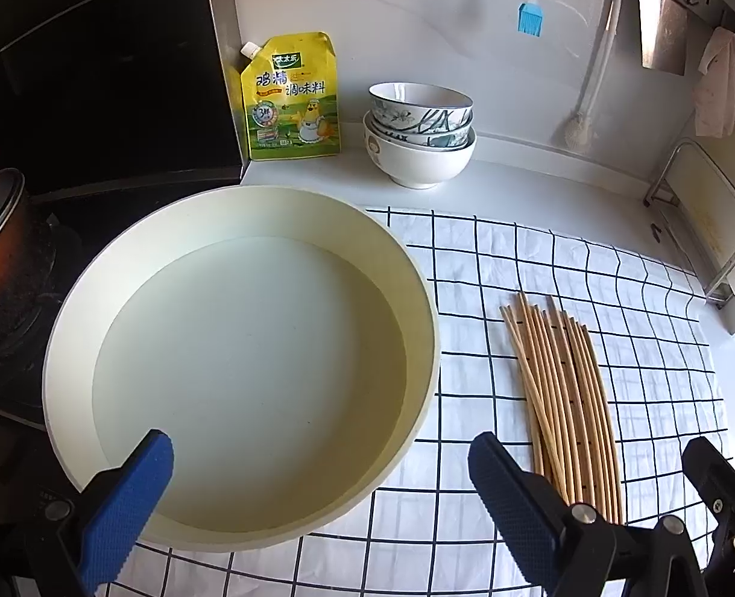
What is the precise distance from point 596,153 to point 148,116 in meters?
0.643

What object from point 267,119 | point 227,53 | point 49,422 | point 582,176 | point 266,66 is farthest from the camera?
point 582,176

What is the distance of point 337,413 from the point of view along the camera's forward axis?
248 millimetres

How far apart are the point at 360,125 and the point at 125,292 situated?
1.203ft

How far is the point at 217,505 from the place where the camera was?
7.90 inches

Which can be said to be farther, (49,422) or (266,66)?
(266,66)

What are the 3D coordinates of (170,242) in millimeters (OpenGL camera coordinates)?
(-183, 56, -309)

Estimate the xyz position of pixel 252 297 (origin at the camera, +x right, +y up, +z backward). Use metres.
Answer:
(-0.096, 0.002, -0.302)

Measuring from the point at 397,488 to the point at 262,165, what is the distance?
426 mm

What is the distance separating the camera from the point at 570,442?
26.3 centimetres

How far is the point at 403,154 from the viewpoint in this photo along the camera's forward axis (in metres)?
0.378

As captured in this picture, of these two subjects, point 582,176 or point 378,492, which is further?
point 582,176

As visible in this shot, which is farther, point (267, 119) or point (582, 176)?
point (582, 176)

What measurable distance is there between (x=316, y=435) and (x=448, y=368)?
0.126m

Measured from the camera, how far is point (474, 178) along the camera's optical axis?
478 millimetres

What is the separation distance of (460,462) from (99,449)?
0.277 meters

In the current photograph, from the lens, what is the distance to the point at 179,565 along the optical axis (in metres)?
0.184

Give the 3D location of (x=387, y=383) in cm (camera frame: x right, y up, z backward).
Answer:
(1.5, -6.2, -26.6)

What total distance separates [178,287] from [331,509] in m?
0.239

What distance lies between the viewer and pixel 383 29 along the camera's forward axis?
37.2 centimetres

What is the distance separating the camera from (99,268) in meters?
0.254

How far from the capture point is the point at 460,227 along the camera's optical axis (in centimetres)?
38.4

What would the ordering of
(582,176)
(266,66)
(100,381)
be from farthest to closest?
1. (582,176)
2. (266,66)
3. (100,381)
